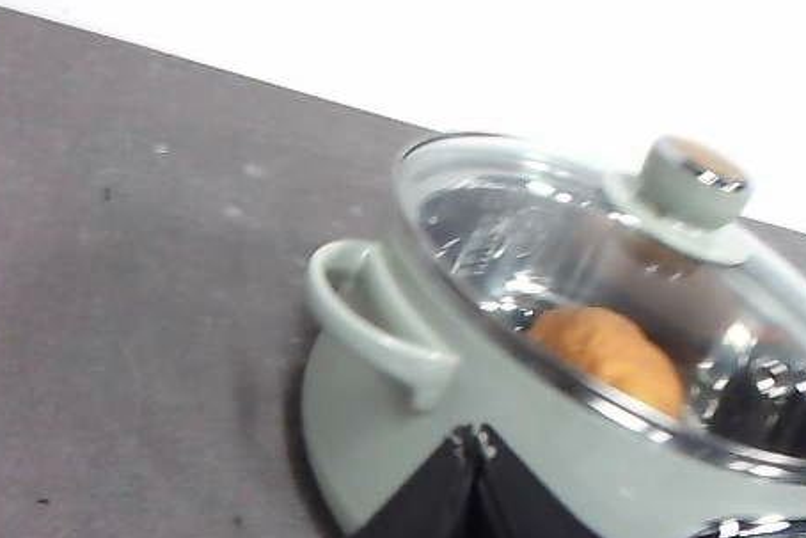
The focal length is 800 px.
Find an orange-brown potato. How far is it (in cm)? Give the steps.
Position in the image: (595, 340)
Edges: (543, 312), (682, 383)
Apparent span = sqrt((682 - 543)^2 + (383 - 312)^2) = 156 px
Physical span: about 7.4 cm
Distance = focal length * physical span / apparent span = 800 * 7.4 / 156 = 37.9 cm
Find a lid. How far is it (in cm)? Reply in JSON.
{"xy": [750, 331], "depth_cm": 41.9}
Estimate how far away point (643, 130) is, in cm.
92.7
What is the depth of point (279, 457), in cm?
37.1
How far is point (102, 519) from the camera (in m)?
0.308
